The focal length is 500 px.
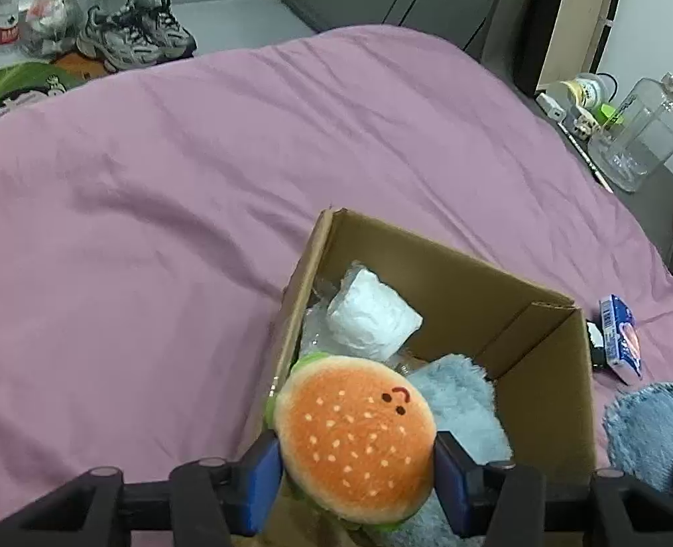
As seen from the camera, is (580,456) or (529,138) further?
(529,138)

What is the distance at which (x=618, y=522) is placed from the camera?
0.066m

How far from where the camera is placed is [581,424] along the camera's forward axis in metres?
0.213

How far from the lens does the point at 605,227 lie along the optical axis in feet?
1.669

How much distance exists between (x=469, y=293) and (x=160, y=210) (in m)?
0.199

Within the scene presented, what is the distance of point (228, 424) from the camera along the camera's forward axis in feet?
0.813

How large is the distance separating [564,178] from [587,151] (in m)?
0.231

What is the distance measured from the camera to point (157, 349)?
25.8 cm

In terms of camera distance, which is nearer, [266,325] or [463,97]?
[266,325]

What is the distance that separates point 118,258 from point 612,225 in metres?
0.515

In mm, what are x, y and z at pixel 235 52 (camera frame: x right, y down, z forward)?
(-99, -216, 439)

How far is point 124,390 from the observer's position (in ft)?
0.780

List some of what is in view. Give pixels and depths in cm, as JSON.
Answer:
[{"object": "blue towel", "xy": [457, 412], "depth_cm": 20.7}, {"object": "plush burger", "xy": [357, 435], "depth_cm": 12.6}, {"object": "box", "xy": [536, 306], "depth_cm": 25.6}]

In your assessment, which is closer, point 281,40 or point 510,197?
point 510,197

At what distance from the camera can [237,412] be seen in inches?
9.97

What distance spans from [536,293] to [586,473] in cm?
10.0

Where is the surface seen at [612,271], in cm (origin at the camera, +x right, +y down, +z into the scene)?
(29.1, -0.8, 46.7)

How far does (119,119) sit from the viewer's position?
0.338m
